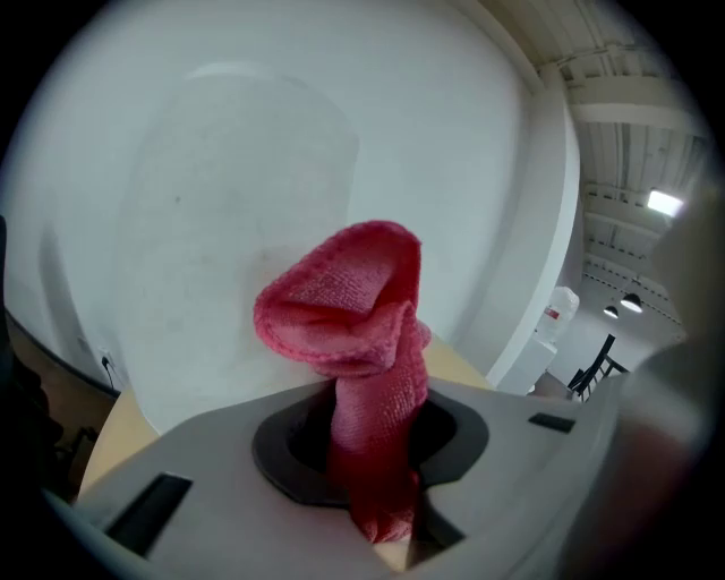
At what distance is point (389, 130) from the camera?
415 mm

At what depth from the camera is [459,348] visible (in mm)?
973

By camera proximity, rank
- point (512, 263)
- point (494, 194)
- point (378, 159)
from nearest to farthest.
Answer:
point (378, 159)
point (494, 194)
point (512, 263)

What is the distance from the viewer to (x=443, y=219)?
60.0 centimetres

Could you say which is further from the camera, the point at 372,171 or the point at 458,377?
the point at 458,377

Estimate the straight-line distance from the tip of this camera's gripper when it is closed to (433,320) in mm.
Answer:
772

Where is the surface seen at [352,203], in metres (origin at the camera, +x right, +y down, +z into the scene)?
(-0.032, -0.247, 0.469)

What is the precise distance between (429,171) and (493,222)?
477mm

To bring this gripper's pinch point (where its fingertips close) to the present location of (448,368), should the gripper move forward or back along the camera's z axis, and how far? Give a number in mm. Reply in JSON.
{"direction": "forward", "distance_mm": 456}

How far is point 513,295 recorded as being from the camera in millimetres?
752

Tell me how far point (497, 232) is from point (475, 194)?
0.295 m

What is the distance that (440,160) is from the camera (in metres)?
0.503

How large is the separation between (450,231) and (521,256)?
0.522 m

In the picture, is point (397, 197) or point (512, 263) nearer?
point (397, 197)

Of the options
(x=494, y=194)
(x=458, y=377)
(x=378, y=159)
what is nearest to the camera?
(x=378, y=159)

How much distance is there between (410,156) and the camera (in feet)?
1.536

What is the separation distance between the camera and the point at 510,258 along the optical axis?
78.2 centimetres

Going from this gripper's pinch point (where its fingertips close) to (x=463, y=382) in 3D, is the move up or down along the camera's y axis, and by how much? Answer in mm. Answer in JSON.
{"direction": "down", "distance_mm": 282}

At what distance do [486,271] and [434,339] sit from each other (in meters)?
0.484

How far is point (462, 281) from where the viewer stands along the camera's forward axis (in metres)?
0.775

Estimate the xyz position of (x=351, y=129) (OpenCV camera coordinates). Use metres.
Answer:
(-0.034, -0.453, 0.384)

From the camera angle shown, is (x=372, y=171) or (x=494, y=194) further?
(x=494, y=194)

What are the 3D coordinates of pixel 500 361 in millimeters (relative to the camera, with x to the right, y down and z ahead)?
(818, 448, 814)

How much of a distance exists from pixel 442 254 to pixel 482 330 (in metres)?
0.586

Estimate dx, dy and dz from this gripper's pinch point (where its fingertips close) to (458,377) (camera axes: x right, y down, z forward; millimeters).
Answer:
(331, 272, 415)

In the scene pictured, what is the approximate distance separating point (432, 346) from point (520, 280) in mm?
619

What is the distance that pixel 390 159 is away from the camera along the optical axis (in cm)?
45.2
